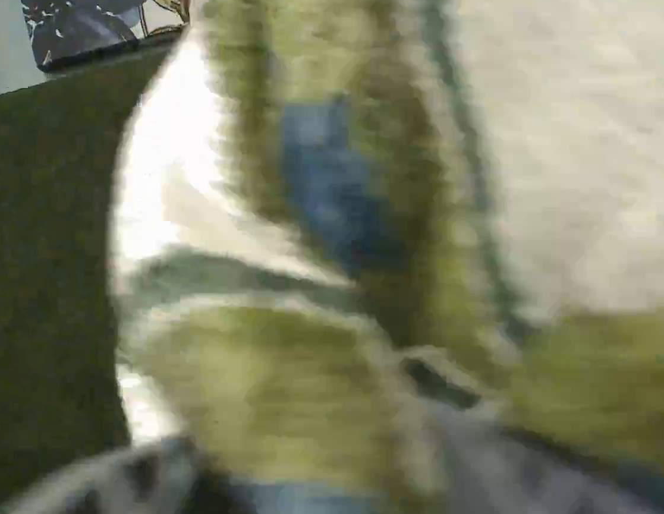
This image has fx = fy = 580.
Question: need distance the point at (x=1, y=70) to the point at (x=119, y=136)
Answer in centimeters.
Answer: 50.3 cm

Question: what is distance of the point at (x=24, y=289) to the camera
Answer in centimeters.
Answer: 52.1 cm

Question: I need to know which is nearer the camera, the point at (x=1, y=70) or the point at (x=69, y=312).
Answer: the point at (x=69, y=312)

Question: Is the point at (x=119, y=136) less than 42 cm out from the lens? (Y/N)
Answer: N

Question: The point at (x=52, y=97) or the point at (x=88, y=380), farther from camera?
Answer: the point at (x=52, y=97)

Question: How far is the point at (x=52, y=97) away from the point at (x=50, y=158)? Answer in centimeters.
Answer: 8.0 cm

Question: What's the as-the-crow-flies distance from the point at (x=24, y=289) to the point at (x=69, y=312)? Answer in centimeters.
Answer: 5.3 cm

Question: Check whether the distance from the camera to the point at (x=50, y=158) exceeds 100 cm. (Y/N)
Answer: N

